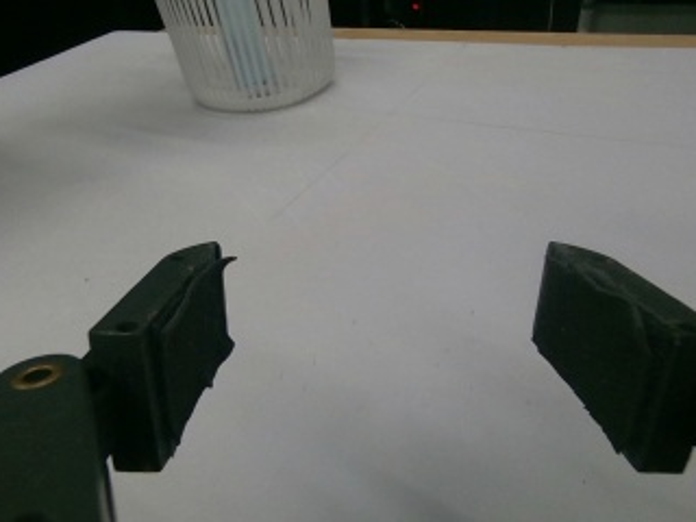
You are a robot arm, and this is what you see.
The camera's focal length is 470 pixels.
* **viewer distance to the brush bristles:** not found
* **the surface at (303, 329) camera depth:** 7.4 inches
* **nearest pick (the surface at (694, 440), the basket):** the surface at (694, 440)
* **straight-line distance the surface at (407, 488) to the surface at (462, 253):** 4.1 inches
